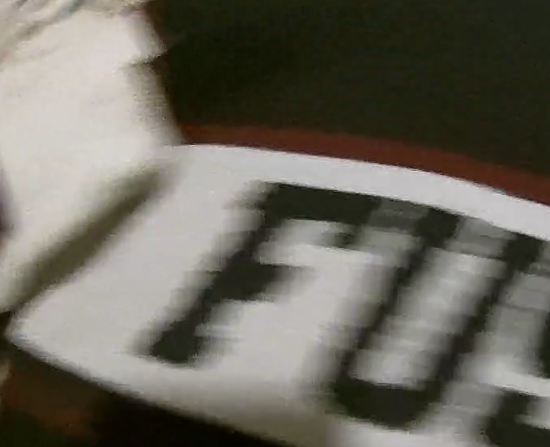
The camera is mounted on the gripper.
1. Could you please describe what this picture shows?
It is a blurry close-up of a white surface with large black letters, with crumpled whitish material at the left and a dark area behind.
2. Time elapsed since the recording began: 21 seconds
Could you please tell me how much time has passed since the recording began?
21 seconds
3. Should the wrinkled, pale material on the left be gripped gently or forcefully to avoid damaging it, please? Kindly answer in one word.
Gently
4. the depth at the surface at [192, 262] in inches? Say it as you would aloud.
nine inches
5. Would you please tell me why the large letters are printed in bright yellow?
The large letters are actually black, not bright yellow.
